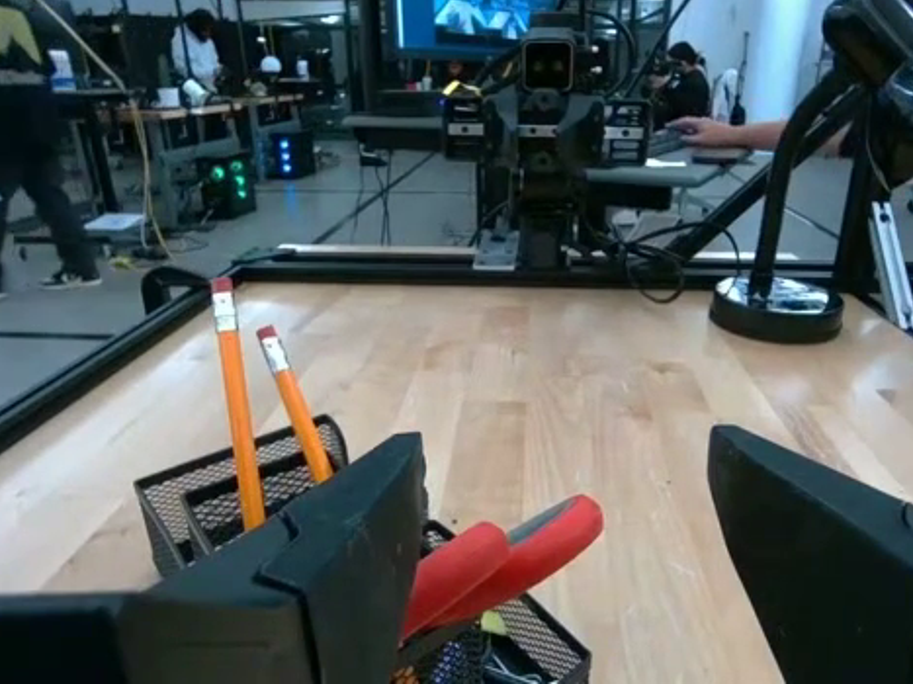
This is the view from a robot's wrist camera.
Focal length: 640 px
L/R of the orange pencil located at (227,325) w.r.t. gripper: left
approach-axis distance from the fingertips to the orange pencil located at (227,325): 125 millimetres
